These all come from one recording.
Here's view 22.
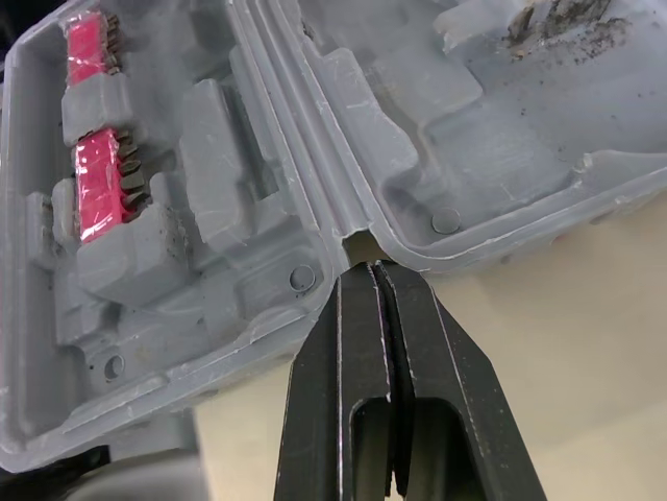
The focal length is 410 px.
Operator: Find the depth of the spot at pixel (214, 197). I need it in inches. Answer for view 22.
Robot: 5.0 in
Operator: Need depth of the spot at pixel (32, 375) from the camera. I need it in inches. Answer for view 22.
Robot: 4.8 in
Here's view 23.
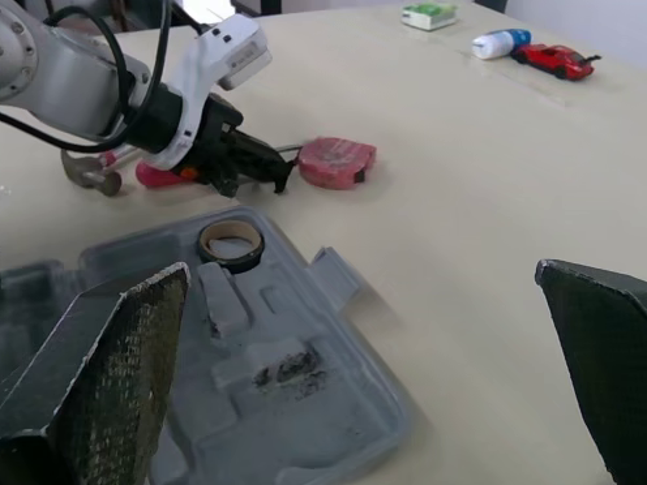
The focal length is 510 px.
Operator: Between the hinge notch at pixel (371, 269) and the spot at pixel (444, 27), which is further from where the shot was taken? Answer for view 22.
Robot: the spot at pixel (444, 27)
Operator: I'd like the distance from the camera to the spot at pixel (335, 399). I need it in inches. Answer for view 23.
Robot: 9.9 in
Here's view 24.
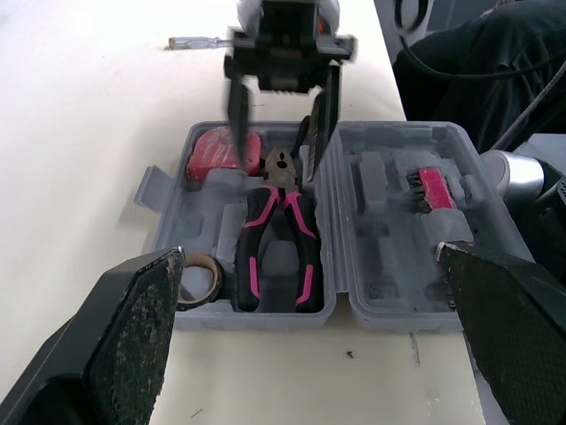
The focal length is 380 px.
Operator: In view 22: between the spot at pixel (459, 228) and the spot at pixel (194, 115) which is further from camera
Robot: the spot at pixel (194, 115)
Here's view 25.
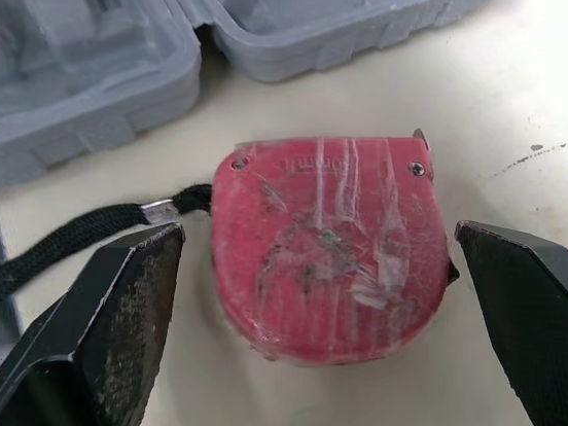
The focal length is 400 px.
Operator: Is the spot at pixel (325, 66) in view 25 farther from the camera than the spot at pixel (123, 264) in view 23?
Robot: no
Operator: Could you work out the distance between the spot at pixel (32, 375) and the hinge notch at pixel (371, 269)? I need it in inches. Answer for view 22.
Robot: 4.2 in
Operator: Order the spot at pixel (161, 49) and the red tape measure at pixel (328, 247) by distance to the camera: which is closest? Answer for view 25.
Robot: the red tape measure at pixel (328, 247)
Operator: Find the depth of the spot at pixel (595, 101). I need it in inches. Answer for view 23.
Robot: 24.6 in
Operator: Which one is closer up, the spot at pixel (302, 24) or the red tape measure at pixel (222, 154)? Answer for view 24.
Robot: the spot at pixel (302, 24)
